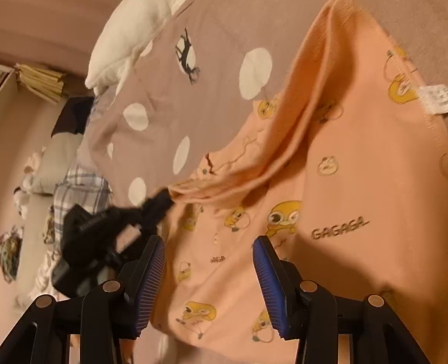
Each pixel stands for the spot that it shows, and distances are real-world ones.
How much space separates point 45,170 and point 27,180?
20.6 centimetres

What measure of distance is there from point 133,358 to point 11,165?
1.575 m

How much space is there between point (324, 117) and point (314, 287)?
118 millimetres

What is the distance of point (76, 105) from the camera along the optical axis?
4.171ft

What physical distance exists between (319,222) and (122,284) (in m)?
0.110

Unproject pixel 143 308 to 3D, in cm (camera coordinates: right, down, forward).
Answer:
(-2.8, 4.6, 7.3)

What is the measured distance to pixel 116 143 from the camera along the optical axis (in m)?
0.575

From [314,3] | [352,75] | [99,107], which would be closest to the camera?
[352,75]

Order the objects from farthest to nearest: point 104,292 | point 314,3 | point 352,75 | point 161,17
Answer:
point 161,17 → point 314,3 → point 352,75 → point 104,292

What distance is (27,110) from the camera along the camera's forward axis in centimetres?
125.0

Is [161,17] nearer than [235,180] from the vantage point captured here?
No

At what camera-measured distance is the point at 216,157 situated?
0.292 m

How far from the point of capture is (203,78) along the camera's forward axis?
36.3 centimetres

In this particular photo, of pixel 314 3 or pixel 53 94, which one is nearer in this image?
pixel 314 3

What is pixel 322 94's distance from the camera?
151mm

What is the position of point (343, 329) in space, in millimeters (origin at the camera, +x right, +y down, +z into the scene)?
(44, 53, 66)

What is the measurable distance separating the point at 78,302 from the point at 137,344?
0.403 m

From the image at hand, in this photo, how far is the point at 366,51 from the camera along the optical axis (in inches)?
4.80

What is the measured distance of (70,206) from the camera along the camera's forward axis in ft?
2.859

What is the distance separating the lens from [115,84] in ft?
2.022

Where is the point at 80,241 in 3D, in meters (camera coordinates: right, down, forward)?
(-0.148, 0.063, 0.208)

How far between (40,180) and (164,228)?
125.6cm
